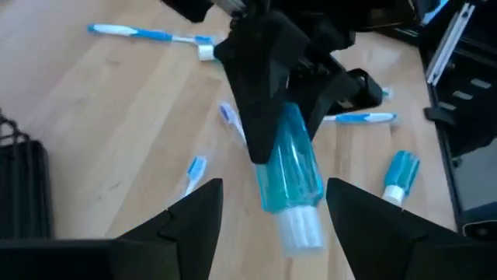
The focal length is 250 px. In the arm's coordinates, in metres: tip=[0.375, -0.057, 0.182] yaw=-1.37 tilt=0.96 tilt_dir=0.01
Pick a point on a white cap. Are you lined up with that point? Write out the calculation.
White cap: pixel (300, 230)
Spot straight below the gripper: (215, 256)
Gap right in the image ≈ 0.017 m
Gap up in the image ≈ -0.014 m (as if seen from straight overhead; perspective puts the point's pixel above the landing spot)
Image right, in the arm's axes = (cos(yaw), sin(yaw)) = (cos(-1.37), sin(-1.37)) = (0.199, -0.980)
Image up, in the arm's axes = (-sin(yaw), cos(yaw)) = (0.980, 0.199)
Move = gap right · image right + gap up · image up = 0.017 · (0.199, -0.980) + (-0.014) · (0.980, 0.199) = (-0.010, -0.019) m
Goal = tip + move = (0.375, -0.057) + (-0.010, -0.019) = (0.365, -0.076) m
Length of the move = √((-0.010)² + (-0.019)²) = 0.021 m
Lined up (within 0.02 m)? 0.021 ≥ 0.02, so no
